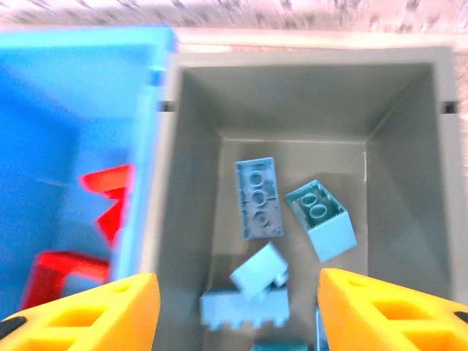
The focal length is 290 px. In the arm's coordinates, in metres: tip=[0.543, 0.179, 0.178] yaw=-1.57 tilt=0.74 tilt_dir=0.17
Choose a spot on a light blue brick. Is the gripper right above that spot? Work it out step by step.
Light blue brick: at (265, 268)
Where the gripper would land: (259, 272)
Error right in the picture ~ 0.004 m
Error up in the picture ~ 0.002 m
Picture right, in the arm's axes = (cos(yaw), sin(yaw)) = (cos(-1.57), sin(-1.57)) = (0.001, -1.000)
Picture up, in the arm's axes = (-sin(yaw), cos(yaw)) = (1.000, 0.001)
Move = error right * picture right + error up * picture up = 0.004 * (0.001, -1.000) + 0.002 * (1.000, 0.001) = (0.002, -0.004) m
Target = tip + move = (0.543, 0.179) + (0.002, -0.004) = (0.545, 0.175) m
Distance to move = sqrt(0.002**2 + (-0.004)**2) = 0.004 m
Lined up (within 0.02 m)? 0.004 < 0.02, so yes
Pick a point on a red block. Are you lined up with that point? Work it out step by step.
Red block: at (53, 266)
Where the gripper would land: (259, 272)
Error right in the picture ~ -0.172 m
Error up in the picture ~ 0.005 m
Picture right, in the arm's axes = (cos(yaw), sin(yaw)) = (cos(-1.57), sin(-1.57)) = (0.001, -1.000)
Picture up, in the arm's axes = (-sin(yaw), cos(yaw)) = (1.000, 0.001)
Move = error right * picture right + error up * picture up = -0.172 * (0.001, -1.000) + 0.005 * (1.000, 0.001) = (0.005, 0.172) m
Target = tip + move = (0.543, 0.179) + (0.005, 0.172) = (0.548, 0.351) m
Distance to move = sqrt(0.005**2 + 0.172**2) = 0.172 m
Lined up (within 0.02 m)? 0.172 >= 0.02, so no
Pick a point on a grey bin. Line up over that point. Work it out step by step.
Grey bin: at (361, 121)
Where the gripper would land: (259, 272)
Error right in the picture ~ 0.078 m
Error up in the picture ~ 0.104 m
Picture right, in the arm's axes = (cos(yaw), sin(yaw)) = (cos(-1.57), sin(-1.57)) = (0.001, -1.000)
Picture up, in the arm's axes = (-sin(yaw), cos(yaw)) = (1.000, 0.001)
Move = error right * picture right + error up * picture up = 0.078 * (0.001, -1.000) + 0.104 * (1.000, 0.001) = (0.104, -0.078) m
Target = tip + move = (0.543, 0.179) + (0.104, -0.078) = (0.647, 0.101) m
Distance to move = sqrt(0.104**2 + (-0.078)**2) = 0.130 m
Lined up to begin with (within 0.02 m)? 0.130 >= 0.02, so no
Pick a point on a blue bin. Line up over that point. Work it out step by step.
Blue bin: at (82, 91)
Where the gripper would land: (259, 272)
Error right in the picture ~ -0.144 m
Error up in the picture ~ 0.147 m
Picture right, in the arm's axes = (cos(yaw), sin(yaw)) = (cos(-1.57), sin(-1.57)) = (0.001, -1.000)
Picture up, in the arm's axes = (-sin(yaw), cos(yaw)) = (1.000, 0.001)
Move = error right * picture right + error up * picture up = -0.144 * (0.001, -1.000) + 0.147 * (1.000, 0.001) = (0.147, 0.144) m
Target = tip + move = (0.543, 0.179) + (0.147, 0.144) = (0.690, 0.323) m
Distance to move = sqrt(0.147**2 + 0.144**2) = 0.206 m
Lined up to begin with (within 0.02 m)? 0.206 >= 0.02, so no
